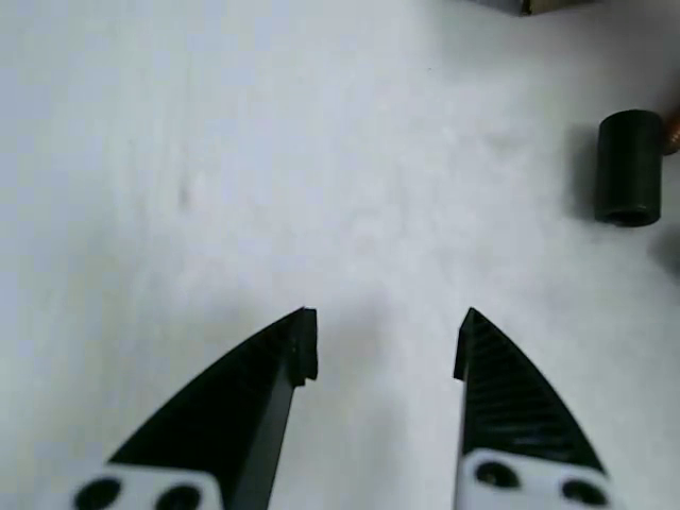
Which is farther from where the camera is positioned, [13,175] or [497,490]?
[13,175]

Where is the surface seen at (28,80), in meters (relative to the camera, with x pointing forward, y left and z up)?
(0.229, 0.149, 0.084)

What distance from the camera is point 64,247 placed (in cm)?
19.3

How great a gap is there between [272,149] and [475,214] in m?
0.083

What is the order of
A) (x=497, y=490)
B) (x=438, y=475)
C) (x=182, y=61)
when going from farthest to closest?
(x=182, y=61)
(x=438, y=475)
(x=497, y=490)

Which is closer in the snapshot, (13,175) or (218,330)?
(218,330)

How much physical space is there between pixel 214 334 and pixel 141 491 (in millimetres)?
100

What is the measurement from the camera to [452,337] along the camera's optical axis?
0.507 feet

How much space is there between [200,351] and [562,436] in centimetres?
12.1

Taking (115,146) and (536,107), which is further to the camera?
(115,146)

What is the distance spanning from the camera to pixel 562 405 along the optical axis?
93mm

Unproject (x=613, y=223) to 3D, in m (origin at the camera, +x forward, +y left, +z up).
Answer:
(0.155, -0.088, 0.010)

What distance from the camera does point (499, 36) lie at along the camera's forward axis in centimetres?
18.9

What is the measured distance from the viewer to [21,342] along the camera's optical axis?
0.182 m

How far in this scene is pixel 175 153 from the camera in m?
0.199

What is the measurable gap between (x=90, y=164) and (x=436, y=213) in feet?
0.479

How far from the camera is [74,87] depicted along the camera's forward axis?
0.727 ft

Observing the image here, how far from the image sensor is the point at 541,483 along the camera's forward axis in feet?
0.240

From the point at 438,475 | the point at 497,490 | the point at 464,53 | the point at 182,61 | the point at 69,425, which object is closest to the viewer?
the point at 497,490

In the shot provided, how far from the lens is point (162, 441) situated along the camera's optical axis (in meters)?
0.084

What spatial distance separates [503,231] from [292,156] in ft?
0.275

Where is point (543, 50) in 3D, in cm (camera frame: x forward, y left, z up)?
(18.4, -7.7, 7.8)

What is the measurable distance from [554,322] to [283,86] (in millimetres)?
138
